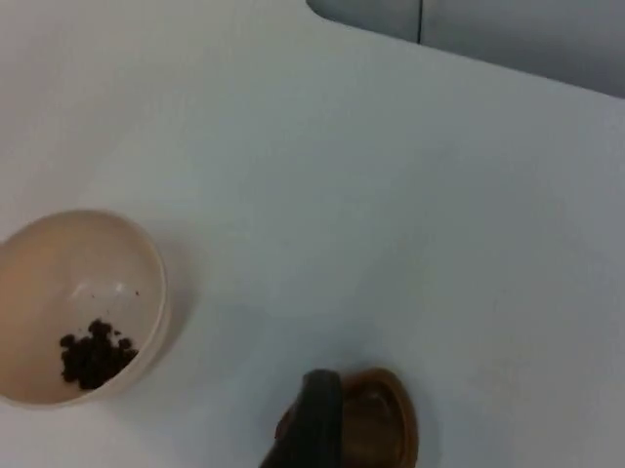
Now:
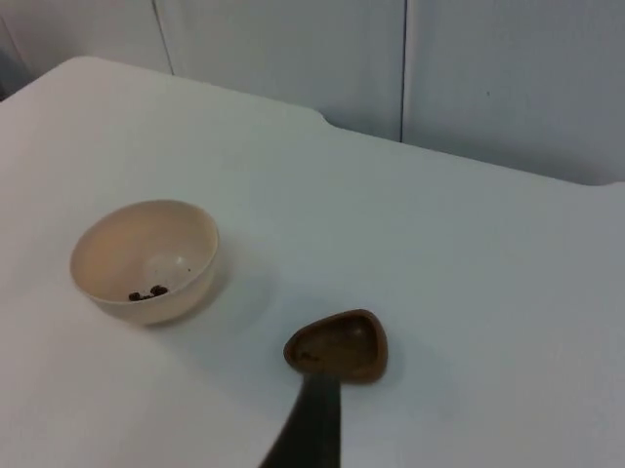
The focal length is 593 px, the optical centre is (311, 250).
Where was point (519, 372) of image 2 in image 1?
[596, 453]
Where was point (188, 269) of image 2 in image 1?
[138, 294]
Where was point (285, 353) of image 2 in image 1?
[278, 442]
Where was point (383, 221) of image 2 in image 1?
[400, 195]
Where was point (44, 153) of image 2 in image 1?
out of view
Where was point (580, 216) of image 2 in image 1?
out of view
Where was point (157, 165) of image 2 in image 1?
[79, 105]
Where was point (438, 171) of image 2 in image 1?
[477, 97]
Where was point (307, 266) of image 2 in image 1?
[299, 279]
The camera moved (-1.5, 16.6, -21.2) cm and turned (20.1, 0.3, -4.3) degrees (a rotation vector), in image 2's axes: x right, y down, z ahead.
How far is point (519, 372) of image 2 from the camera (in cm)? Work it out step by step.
In image 1: (596, 453)
Lens distortion: small
Corrected for the turn = (596, 453) rotated by (-20.1, -0.3, 4.3) degrees = (627, 757)
Shift in y = 757 − 372 = 385 px
Pixels from centre = 757 − 250 = 507 px
Depth = (focal length × move down − pixels from centre × move ahead) ÷ shift = (593 × 16.6 − 507 × (-21.2)) ÷ 385 = (9843.8 − (-10748.4)) ÷ 385 = 20592.2 ÷ 385 = 53.5 cm
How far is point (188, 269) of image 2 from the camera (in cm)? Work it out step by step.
In image 1: (138, 294)
Lens distortion: small
Corrected for the turn = (138, 294) rotated by (-20.1, -0.3, 4.3) degrees = (107, 503)
Shift in y = 503 − 269 = 234 px
Pixels from centre = 503 − 250 = 253 px
Depth = (focal length × move down − pixels from centre × move ahead) ÷ shift = (593 × 16.6 − 253 × (-21.2)) ÷ 234 = (9843.8 − (-5363.6)) ÷ 234 = 15207.4 ÷ 234 = 65.0 cm
